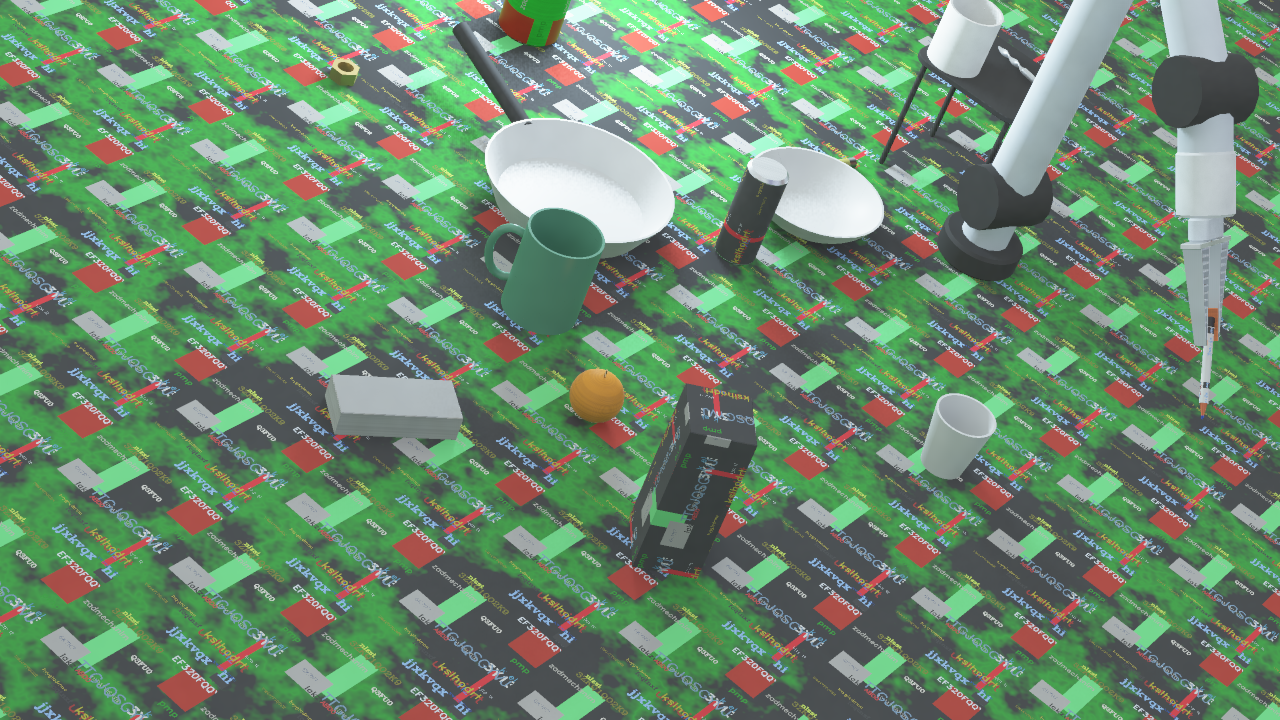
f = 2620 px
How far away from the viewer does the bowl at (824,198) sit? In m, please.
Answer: 3.4m
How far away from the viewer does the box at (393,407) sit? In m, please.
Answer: 2.8m
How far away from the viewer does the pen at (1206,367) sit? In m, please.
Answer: 3.0m
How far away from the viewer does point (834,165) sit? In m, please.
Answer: 3.4m
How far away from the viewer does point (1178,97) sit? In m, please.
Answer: 3.0m
